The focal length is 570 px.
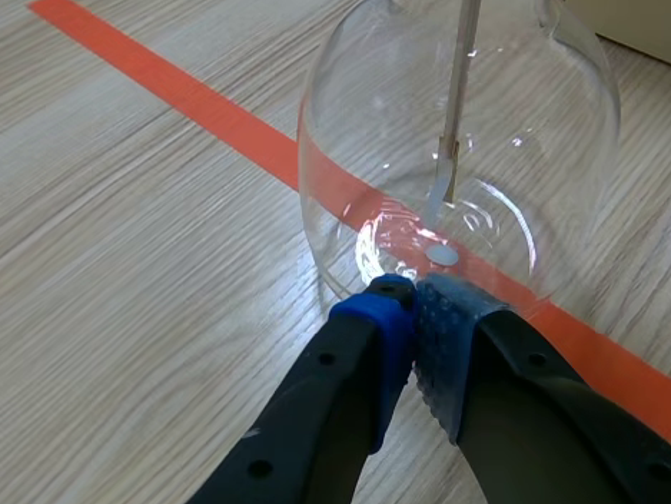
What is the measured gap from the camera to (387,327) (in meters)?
0.107

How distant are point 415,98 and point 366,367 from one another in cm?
6.6

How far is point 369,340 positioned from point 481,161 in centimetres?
6.1

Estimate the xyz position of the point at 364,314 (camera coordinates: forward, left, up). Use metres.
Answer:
(0.107, -0.006, -0.012)

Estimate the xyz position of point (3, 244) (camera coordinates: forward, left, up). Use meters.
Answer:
(0.227, 0.129, 0.003)

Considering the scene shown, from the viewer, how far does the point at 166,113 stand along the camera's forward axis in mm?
265

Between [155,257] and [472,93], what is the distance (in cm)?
13.9

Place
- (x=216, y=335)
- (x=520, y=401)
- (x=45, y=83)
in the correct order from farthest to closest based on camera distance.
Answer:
(x=45, y=83) > (x=216, y=335) > (x=520, y=401)

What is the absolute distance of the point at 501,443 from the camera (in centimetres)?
9.1

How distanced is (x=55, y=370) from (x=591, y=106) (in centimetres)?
18.5

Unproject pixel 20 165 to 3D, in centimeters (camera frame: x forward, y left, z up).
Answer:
(25.3, 13.6, 3.7)

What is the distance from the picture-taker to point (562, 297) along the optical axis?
0.193 m

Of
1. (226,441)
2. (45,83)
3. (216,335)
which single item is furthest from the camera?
(45,83)

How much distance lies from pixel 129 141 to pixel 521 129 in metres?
0.183

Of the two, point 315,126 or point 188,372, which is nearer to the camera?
point 315,126

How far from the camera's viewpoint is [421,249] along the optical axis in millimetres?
146

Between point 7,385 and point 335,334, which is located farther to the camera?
point 7,385

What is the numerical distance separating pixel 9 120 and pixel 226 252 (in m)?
0.138

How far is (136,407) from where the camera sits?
18.2cm

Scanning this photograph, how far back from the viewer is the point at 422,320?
0.393 ft

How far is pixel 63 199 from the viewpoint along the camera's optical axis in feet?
0.783

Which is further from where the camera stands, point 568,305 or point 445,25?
point 568,305

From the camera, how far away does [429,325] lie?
0.117 metres
